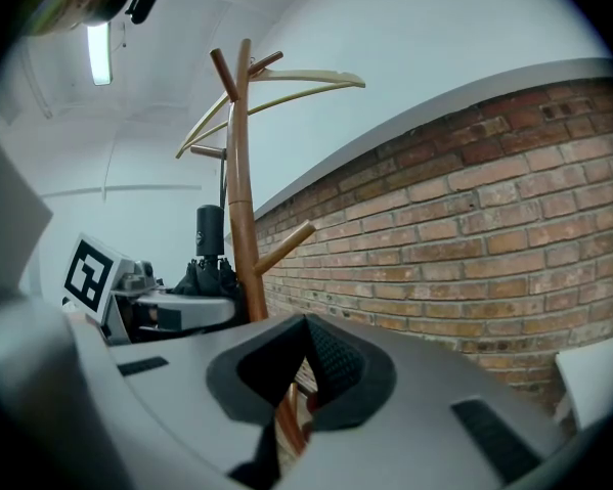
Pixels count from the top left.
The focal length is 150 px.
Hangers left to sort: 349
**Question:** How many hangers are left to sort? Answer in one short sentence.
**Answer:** There are 349 hangers left to sort.

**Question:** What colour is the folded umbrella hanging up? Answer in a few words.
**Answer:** It is black.

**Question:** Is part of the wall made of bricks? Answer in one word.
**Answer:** Yes

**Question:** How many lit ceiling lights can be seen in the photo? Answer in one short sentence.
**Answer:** There is one lit ceiling light.

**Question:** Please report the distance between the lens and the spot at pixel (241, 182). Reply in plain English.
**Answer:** Close to 18.7 centimeters.

